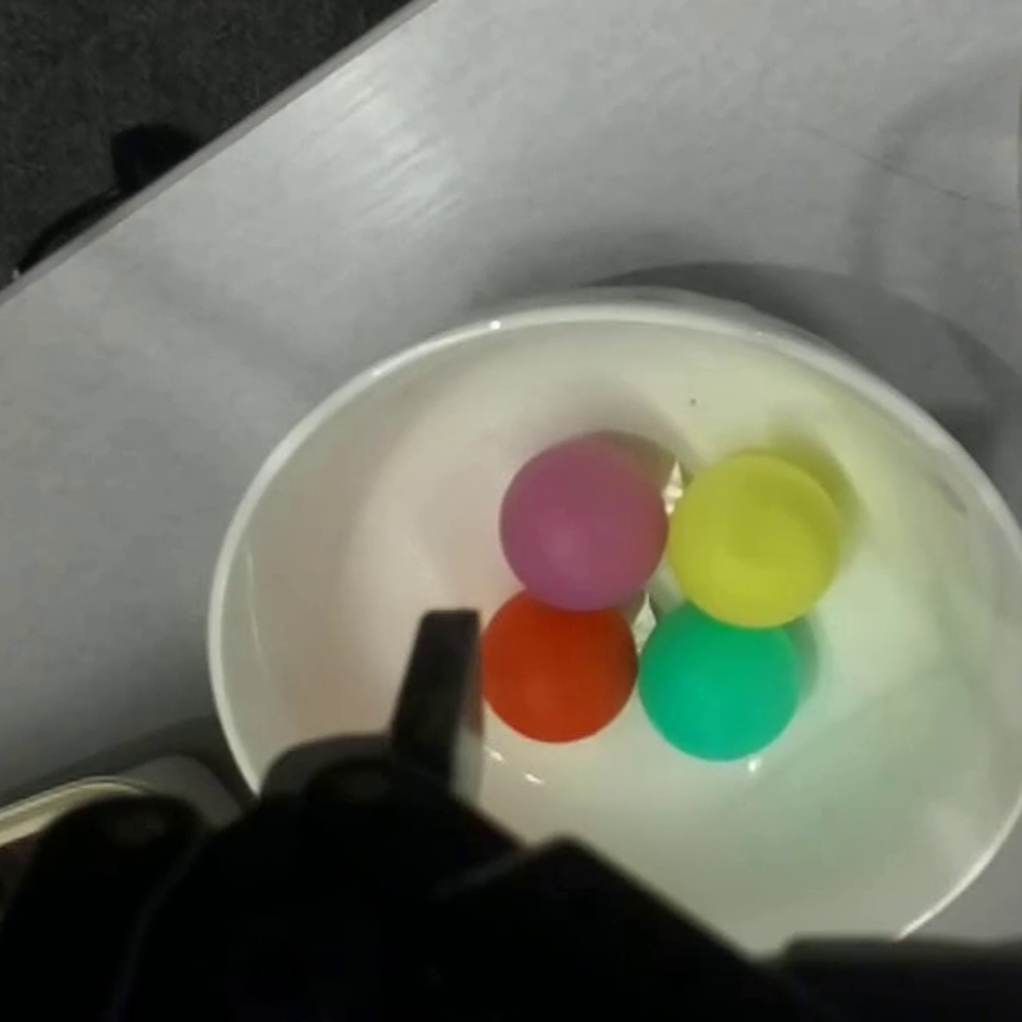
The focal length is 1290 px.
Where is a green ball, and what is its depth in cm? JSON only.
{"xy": [720, 674], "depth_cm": 30.4}
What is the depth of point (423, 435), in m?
0.31
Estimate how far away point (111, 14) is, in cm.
111.7
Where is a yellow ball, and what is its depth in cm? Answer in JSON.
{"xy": [759, 516], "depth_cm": 29.1}
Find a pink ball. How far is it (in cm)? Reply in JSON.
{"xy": [579, 516], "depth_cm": 29.1}
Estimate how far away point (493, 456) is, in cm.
32.0
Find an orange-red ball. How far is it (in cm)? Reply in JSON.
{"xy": [556, 653], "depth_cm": 31.5}
